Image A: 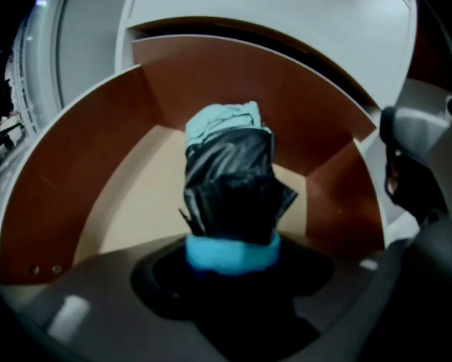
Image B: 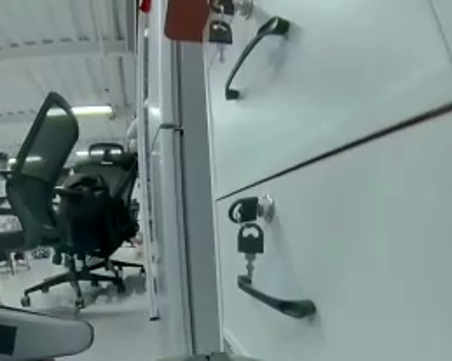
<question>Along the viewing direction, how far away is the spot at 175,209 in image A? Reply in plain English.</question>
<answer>The estimated depth of the spot at 175,209 in image A from the camera is 11.8 centimeters.</answer>
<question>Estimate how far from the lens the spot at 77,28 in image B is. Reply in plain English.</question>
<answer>The spot at 77,28 in image B appears at a camera distance of 287.0 centimeters.</answer>
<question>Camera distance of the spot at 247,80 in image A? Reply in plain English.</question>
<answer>Measured from the camera, the spot at 247,80 in image A is 8.4 centimeters away.</answer>
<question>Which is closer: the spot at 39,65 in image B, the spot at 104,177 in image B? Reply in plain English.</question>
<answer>Between the spot at 39,65 in image B and the spot at 104,177 in image B, the lens is nearest to the spot at 104,177 in image B.</answer>
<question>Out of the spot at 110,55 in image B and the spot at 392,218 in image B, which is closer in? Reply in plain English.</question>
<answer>Of the spot at 392,218 in image B and the spot at 110,55 in image B, the one nearer the lens is the spot at 392,218 in image B.</answer>
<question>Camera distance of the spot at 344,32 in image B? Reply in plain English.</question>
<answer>The depth of the spot at 344,32 in image B is 12.0 centimeters.</answer>
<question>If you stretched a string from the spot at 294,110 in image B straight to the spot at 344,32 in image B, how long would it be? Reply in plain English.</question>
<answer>Taking depth into account, the spot at 294,110 in image B and the spot at 344,32 in image B are 5.8 centimeters apart.</answer>
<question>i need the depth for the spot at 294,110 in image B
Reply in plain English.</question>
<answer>The range from the camera to the spot at 294,110 in image B is 16.8 centimeters.</answer>
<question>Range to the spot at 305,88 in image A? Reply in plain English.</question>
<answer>The spot at 305,88 in image A has a depth from the camera of 7.2 centimeters.</answer>
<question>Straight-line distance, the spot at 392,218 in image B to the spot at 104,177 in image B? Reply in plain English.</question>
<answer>Measured point to point, the spot at 392,218 in image B and the spot at 104,177 in image B are 182.2 centimeters apart.</answer>
